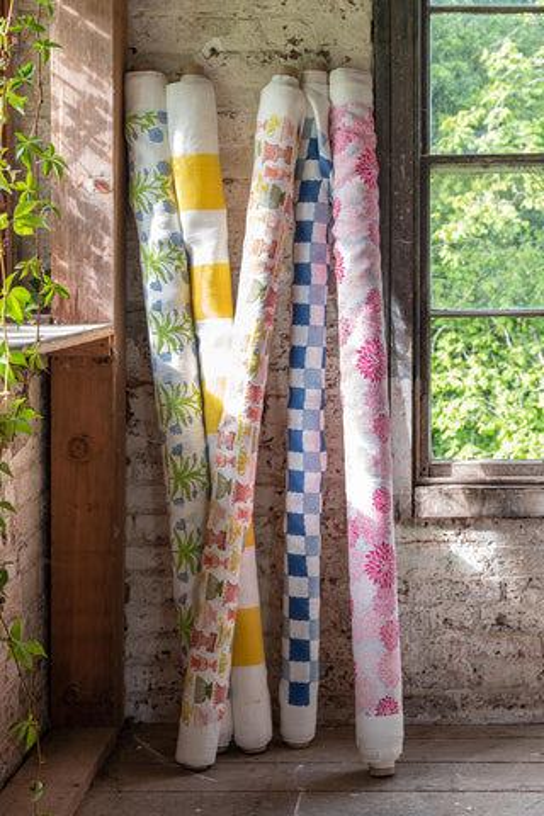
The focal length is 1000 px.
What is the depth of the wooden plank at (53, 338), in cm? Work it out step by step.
Edges: (7, 336), (113, 333)
Physical size ≈ 25.1 cm
Size in the image = sqrt((113 - 7)^2 + (336 - 333)^2) = 106 px
Distance from the camera = focal length * physical size / size in the image = 1000 * 25.1 / 106 = 236.8 cm
